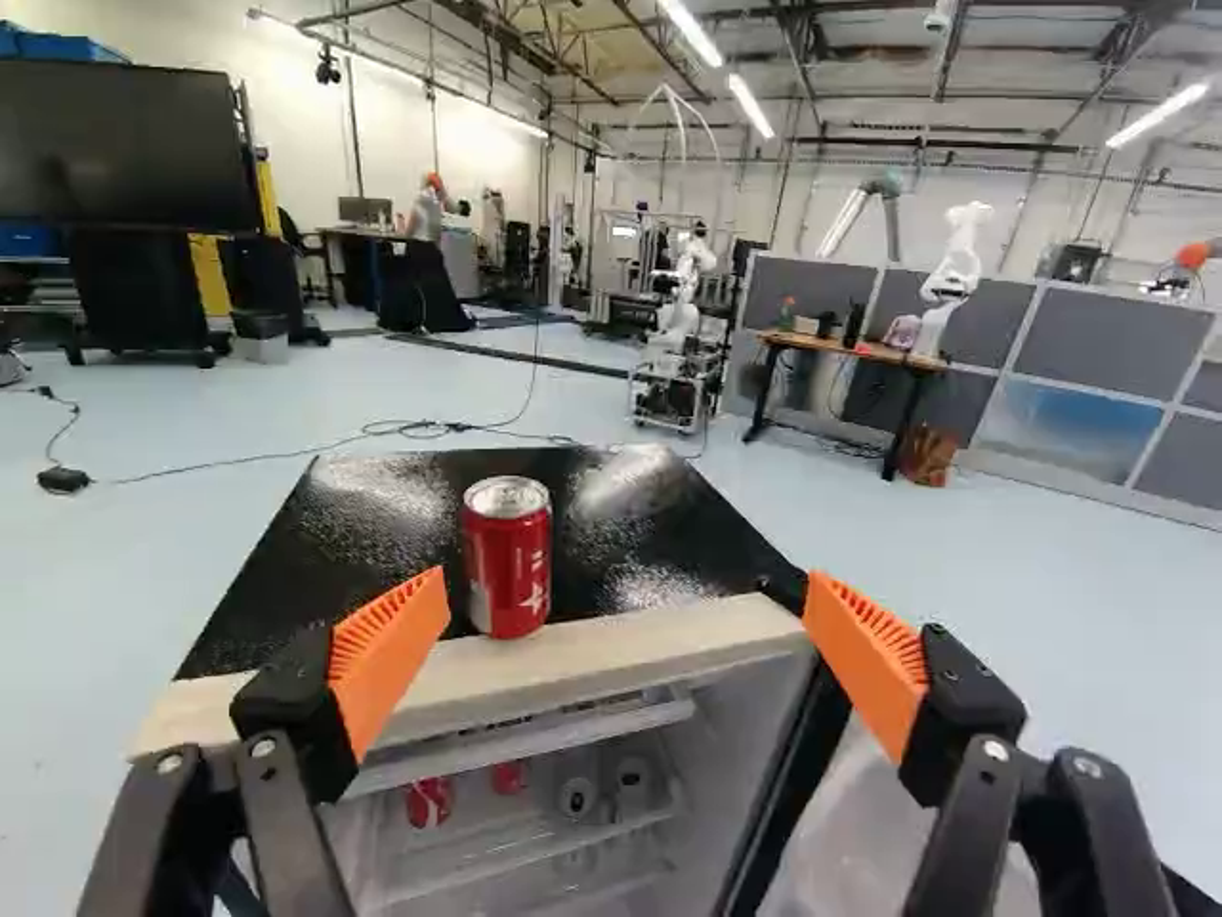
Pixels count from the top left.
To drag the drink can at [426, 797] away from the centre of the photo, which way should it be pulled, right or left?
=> left
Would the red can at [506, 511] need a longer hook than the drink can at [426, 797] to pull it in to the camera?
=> no
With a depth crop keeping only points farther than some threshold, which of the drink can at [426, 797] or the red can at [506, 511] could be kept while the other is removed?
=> the drink can
